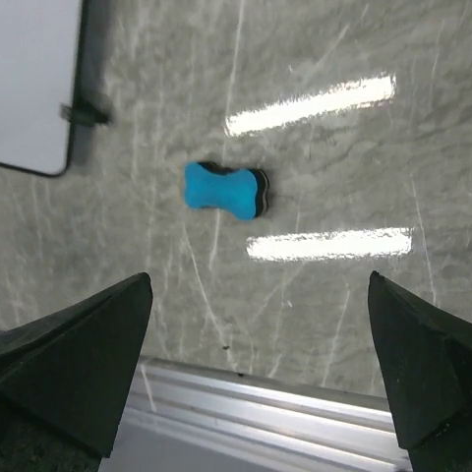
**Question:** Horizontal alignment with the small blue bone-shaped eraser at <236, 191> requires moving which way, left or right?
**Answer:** Left

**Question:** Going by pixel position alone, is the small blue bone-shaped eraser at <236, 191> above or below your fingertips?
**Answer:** Above

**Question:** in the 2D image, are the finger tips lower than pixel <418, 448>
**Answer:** No

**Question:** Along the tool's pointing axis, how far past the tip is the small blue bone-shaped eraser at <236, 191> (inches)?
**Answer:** Approximately 5.1 inches

